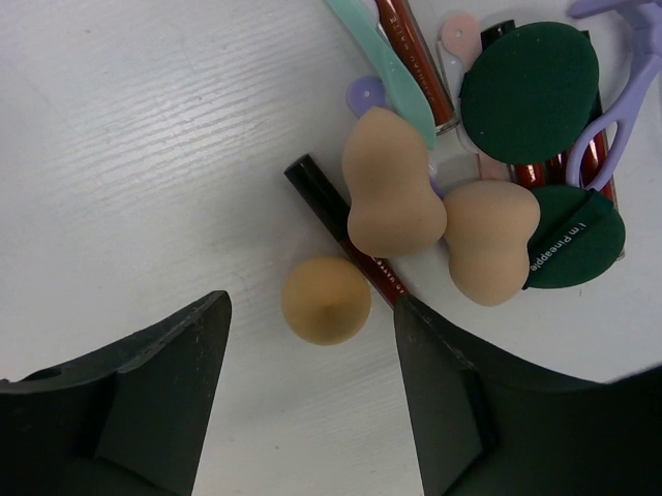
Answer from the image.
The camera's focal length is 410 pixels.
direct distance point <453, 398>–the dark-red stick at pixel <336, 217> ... 10.3 centimetres
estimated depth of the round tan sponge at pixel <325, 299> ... 16.5 centimetres
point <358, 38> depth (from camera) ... 15.4 centimetres
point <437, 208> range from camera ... 15.3 centimetres
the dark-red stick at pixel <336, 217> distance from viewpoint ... 17.2 centimetres
